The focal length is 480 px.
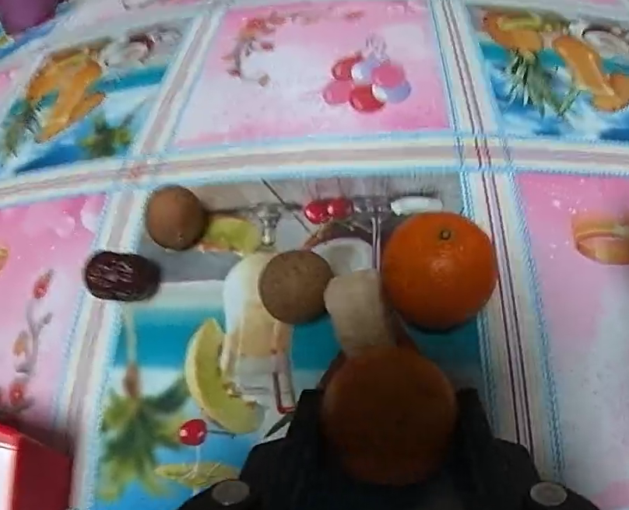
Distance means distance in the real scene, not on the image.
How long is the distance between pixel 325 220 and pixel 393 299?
5.1 cm

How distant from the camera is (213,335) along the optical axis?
15.2cm

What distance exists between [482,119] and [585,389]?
0.392 feet

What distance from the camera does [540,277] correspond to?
5.77 inches

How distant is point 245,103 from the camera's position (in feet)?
0.704

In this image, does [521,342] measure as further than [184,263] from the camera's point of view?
No

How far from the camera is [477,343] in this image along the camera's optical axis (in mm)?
138

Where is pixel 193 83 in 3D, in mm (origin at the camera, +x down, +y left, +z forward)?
(-88, 64, 231)

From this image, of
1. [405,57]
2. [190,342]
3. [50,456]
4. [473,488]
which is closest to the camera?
[473,488]

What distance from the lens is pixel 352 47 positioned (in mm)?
230

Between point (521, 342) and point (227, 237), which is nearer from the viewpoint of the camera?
point (521, 342)

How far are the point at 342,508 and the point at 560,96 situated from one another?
0.646 ft

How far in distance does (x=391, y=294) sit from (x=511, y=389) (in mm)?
47

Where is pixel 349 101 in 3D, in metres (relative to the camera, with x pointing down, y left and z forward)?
(-0.068, -0.014, 0.205)

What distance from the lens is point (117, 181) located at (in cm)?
19.8

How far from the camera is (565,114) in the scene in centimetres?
18.8

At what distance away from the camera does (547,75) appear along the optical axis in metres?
0.205
